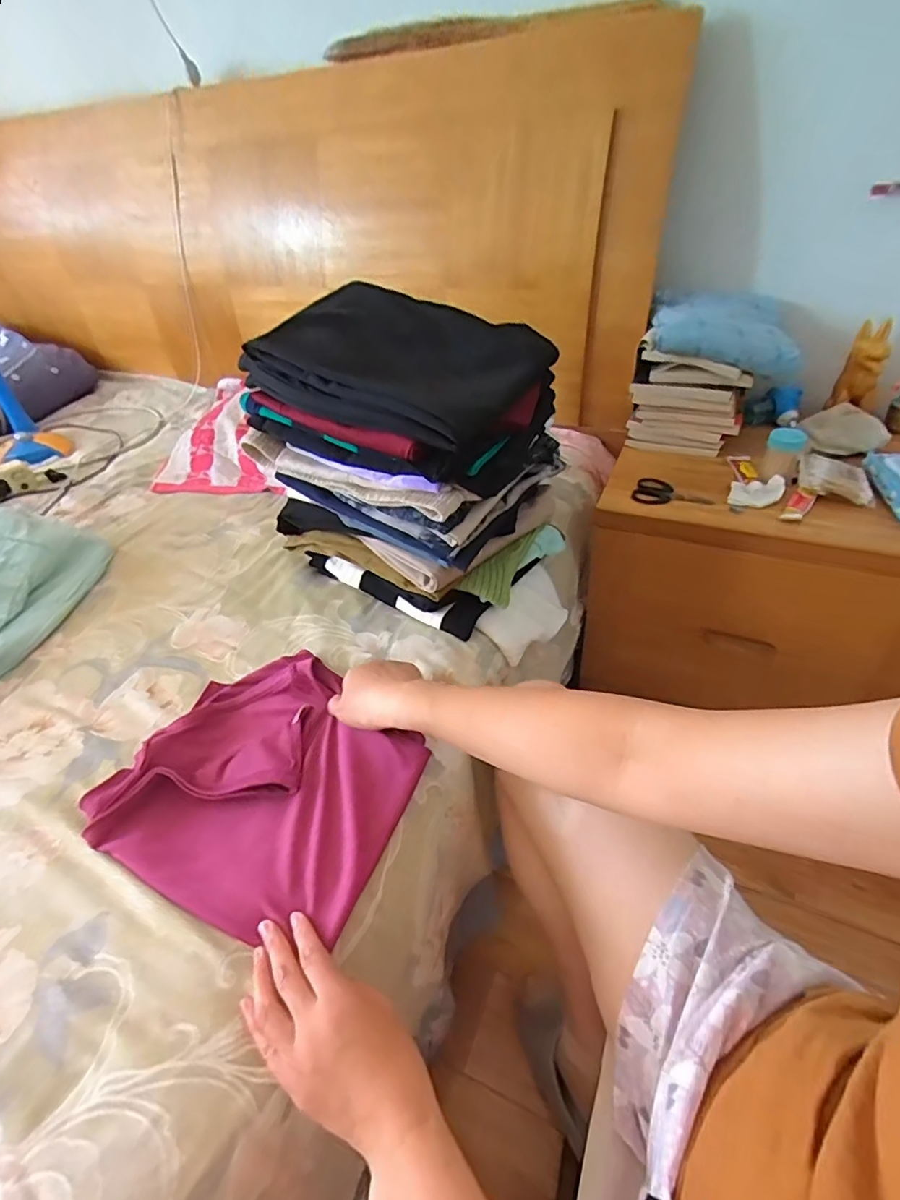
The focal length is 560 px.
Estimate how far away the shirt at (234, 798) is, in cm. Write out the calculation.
Edges: (102, 782), (335, 945)
Real size ≈ 28.3 cm
Size in the image = √((335 - 102)² + (945 - 782)²) = 284 px
Depth = focal length · real size / size in the image = 560 · 28.3 / 284 = 55.8 cm
